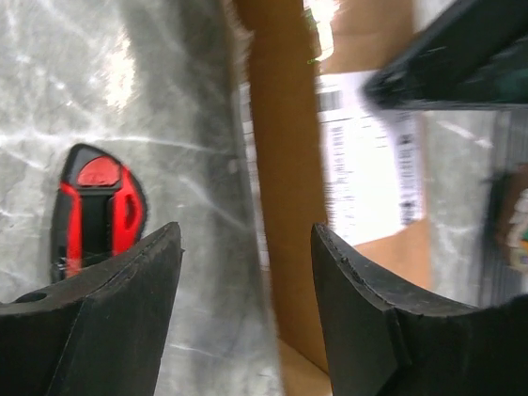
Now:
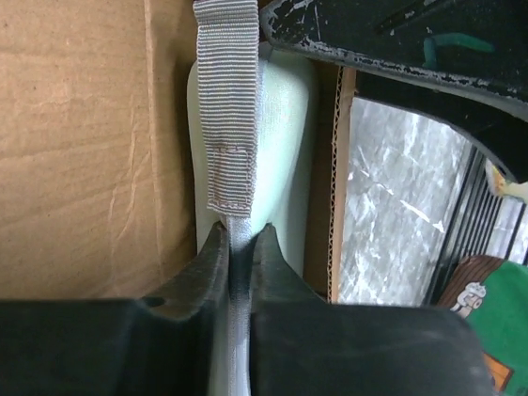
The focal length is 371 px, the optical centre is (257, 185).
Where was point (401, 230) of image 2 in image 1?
[446, 151]
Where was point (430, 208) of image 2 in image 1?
[470, 124]
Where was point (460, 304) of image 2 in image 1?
[523, 212]
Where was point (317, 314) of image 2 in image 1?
on the gripper
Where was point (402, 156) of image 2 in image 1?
hidden
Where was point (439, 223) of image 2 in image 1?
[482, 139]
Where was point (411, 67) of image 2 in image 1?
moved
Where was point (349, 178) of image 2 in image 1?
hidden
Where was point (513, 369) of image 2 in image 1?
out of view
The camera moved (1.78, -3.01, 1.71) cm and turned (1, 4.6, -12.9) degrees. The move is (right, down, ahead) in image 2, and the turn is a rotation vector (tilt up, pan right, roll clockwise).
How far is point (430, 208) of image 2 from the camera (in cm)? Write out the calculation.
Same point in image 1: (470, 124)
Lens distortion: small
With the camera's turn undone = (470, 124) rotated by (-1, -4.6, 12.9) degrees = (439, 177)
Shift in y = 177 - 208 = -31 px
Pixels from centre = 177 - 185 = -8 px
Depth = (focal length * move down - pixels from centre * move ahead) / shift = (371 * (-3.01) - (-8) * 1.71) / (-31) = (-1116.71 - (-13.68)) / (-31) = -1103.03 / (-31) = 35.6 cm
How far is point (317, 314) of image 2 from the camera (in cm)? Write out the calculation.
Same point in image 1: it moves with the camera, so can't triangulate
Depth: about 3.3 cm
